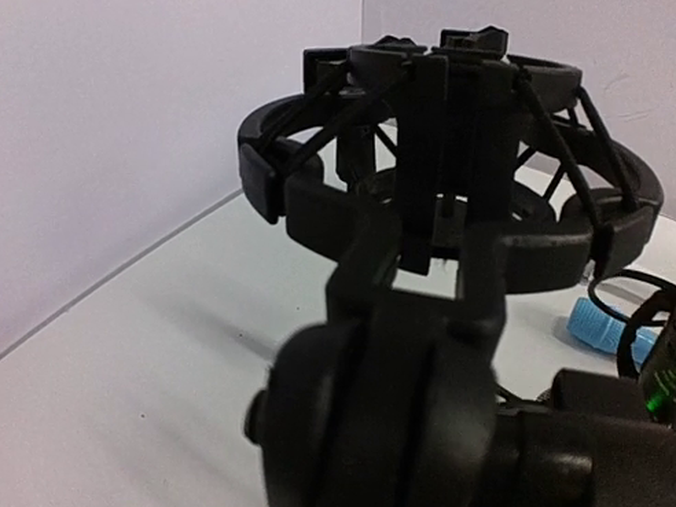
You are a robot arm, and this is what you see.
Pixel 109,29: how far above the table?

Approximately 27.0 cm

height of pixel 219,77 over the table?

Approximately 16.4 cm

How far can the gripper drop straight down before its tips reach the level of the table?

Approximately 24.2 cm

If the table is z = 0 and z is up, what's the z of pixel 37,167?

Approximately 15.7 cm

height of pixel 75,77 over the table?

Approximately 23.1 cm

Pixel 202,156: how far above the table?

Approximately 6.4 cm

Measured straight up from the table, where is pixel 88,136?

Approximately 16.2 cm

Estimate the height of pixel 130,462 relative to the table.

Approximately 0.0 cm

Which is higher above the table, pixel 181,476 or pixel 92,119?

Pixel 92,119

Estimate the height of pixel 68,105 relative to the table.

Approximately 20.5 cm

